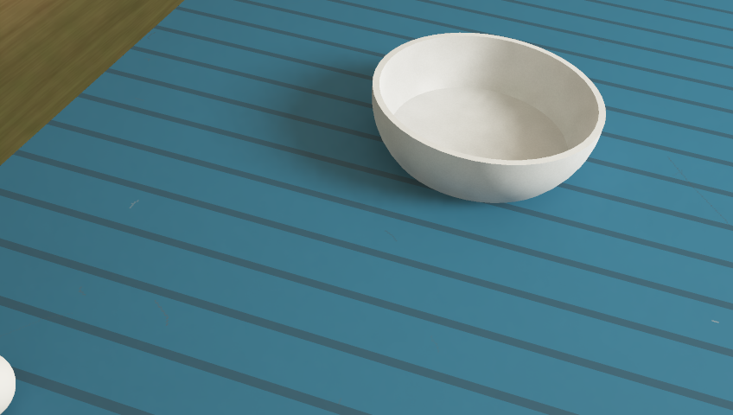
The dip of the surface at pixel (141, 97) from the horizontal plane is 0 degrees.
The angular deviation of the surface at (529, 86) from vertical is 23 degrees.
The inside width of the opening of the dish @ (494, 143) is 10.9 cm.
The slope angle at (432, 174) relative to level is 73 degrees.
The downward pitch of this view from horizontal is 42 degrees.
